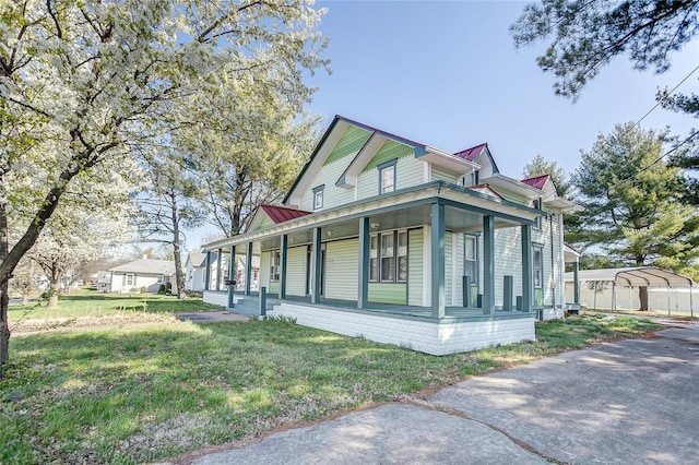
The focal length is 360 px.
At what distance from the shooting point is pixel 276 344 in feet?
25.6

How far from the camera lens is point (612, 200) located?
24.0 m

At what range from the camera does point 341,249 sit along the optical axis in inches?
542

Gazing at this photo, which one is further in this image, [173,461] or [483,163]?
[483,163]

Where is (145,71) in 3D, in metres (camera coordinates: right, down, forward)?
(-2.53, -2.00, 4.52)

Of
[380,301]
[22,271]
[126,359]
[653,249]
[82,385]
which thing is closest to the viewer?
[82,385]

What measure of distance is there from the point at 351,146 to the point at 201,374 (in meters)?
10.1

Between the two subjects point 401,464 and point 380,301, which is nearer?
point 401,464

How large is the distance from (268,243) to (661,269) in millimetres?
19930

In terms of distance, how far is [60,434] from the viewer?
3436 mm

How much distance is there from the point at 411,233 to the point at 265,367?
649 centimetres

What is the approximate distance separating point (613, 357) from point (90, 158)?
1029 cm

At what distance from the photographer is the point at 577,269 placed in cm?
1708

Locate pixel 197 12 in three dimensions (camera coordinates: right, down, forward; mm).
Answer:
(-2432, -3513, 5824)

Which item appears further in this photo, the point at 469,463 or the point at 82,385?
the point at 82,385

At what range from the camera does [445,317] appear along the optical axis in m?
7.17

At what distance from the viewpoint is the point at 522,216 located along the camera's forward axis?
9.16m

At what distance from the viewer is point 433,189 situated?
23.9 feet

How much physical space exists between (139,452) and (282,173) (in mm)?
19870

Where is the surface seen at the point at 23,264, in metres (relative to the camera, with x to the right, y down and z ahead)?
(-15.40, 1.52, 17.23)

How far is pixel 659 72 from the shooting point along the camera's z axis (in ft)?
27.6

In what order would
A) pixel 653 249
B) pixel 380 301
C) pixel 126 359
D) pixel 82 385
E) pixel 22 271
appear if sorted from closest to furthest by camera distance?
pixel 82 385
pixel 126 359
pixel 380 301
pixel 22 271
pixel 653 249

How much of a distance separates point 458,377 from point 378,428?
2.52 m
